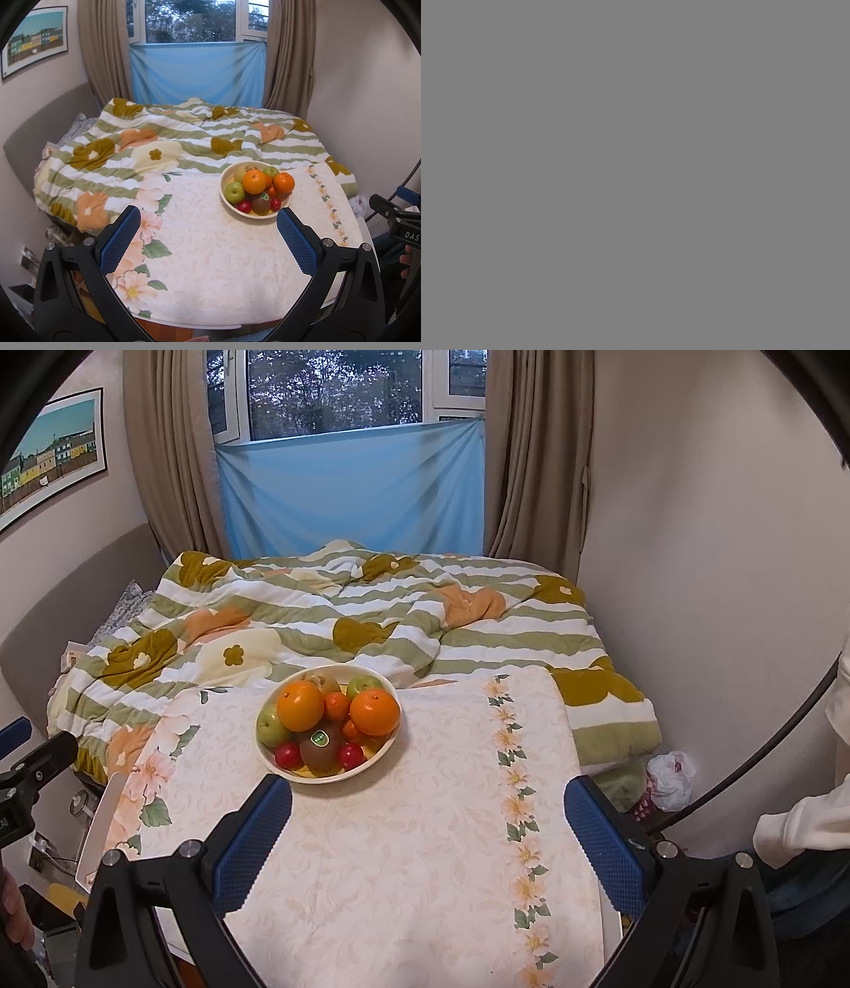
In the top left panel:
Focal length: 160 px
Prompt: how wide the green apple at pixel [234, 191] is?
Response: 5.5 cm

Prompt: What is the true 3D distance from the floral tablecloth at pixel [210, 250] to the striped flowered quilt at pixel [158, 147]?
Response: 64.5 cm

